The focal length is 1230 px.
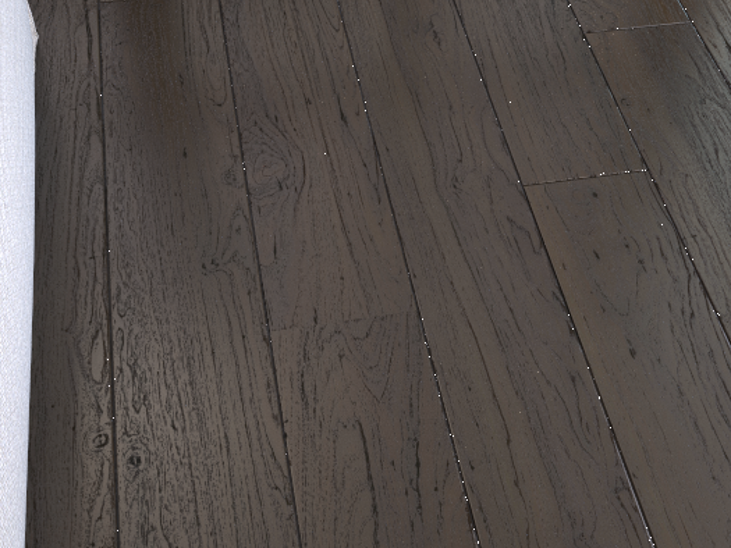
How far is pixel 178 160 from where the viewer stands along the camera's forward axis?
1.41 m

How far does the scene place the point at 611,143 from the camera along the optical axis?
55.8 inches

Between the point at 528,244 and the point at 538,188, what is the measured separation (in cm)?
9

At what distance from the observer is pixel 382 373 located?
1.20 m

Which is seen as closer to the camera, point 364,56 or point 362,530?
point 362,530

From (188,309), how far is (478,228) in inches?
12.5

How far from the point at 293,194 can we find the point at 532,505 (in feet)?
1.51

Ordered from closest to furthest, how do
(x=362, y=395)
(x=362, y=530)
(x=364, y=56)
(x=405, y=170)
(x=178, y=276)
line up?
(x=362, y=530) < (x=362, y=395) < (x=178, y=276) < (x=405, y=170) < (x=364, y=56)

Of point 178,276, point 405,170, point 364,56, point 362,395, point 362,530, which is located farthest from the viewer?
point 364,56

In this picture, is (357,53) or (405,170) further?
(357,53)

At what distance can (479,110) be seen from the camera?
4.79 ft

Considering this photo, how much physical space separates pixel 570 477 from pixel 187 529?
1.11 ft

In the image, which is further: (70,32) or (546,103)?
(70,32)

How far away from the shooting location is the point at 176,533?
1.09 metres

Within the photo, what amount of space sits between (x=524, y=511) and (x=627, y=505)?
0.31 feet

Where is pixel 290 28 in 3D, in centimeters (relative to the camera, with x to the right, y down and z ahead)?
(-9, -31, 157)

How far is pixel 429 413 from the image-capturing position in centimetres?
117

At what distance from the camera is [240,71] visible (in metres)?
1.51

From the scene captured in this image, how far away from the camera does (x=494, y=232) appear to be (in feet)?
4.34

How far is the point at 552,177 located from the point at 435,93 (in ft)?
0.64

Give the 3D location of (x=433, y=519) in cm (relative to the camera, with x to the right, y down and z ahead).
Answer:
(6, 22, 109)

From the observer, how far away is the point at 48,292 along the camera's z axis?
127 cm

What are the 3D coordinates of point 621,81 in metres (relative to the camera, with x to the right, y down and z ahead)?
(0.32, -0.24, 1.50)
